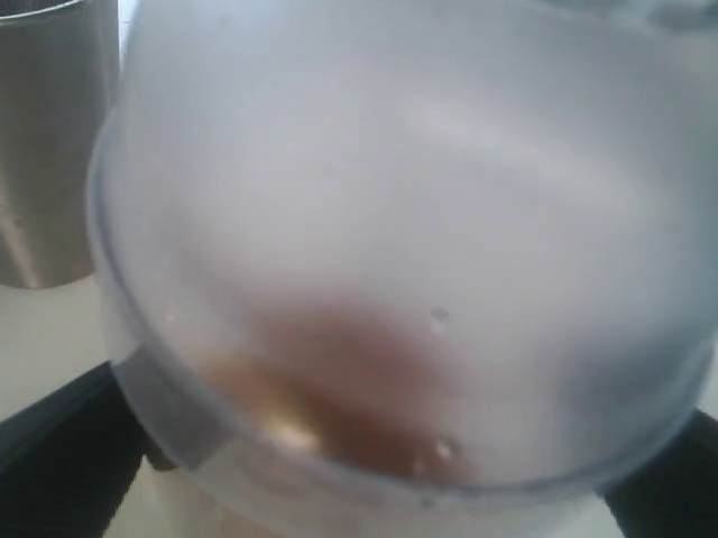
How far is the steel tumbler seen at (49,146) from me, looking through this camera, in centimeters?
approx. 17.1 centimeters
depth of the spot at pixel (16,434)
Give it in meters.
approx. 0.083 meters
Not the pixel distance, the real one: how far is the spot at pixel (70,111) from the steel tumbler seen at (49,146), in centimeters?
approx. 1.3 centimeters
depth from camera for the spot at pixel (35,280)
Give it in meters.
approx. 0.216 meters
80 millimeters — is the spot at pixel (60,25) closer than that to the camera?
no
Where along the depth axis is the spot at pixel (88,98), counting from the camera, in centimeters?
approx. 17.2 centimeters
